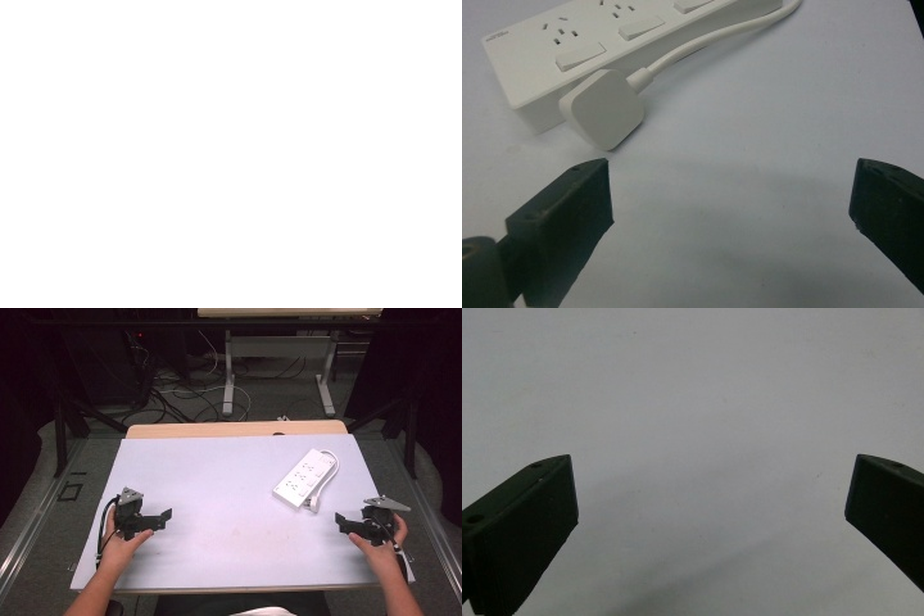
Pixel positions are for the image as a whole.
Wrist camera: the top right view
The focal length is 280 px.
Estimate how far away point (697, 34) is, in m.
0.199
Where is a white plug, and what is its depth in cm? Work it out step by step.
Pixel: (602, 108)
Edges: (583, 82), (625, 138)
Size in the image = √((625 - 583)² + (138 - 82)²) = 70 px
Real size ≈ 3.8 cm
Depth = focal length × real size / size in the image = 280 × 3.8 / 70 = 15.2 cm
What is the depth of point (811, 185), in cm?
14.8
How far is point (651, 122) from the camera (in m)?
0.178
